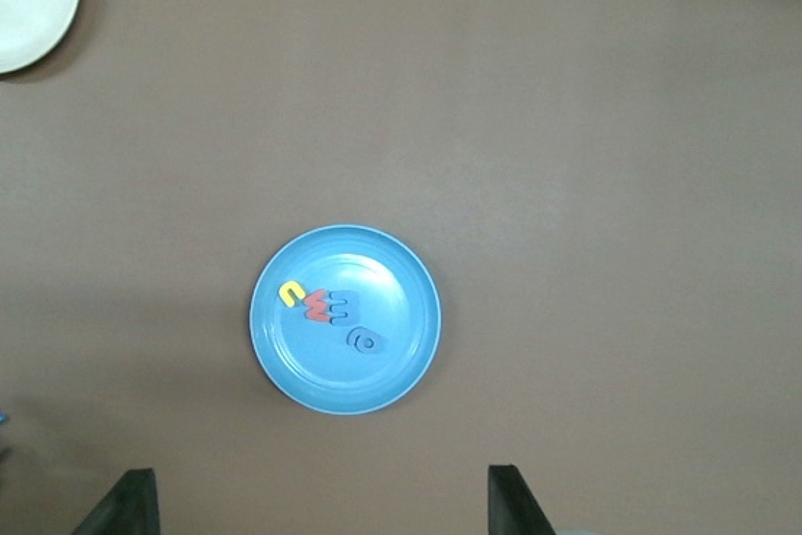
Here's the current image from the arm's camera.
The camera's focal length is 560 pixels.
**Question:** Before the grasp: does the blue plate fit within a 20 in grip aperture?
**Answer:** Yes

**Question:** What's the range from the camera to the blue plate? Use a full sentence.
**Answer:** The camera depth at the blue plate is 24 in.

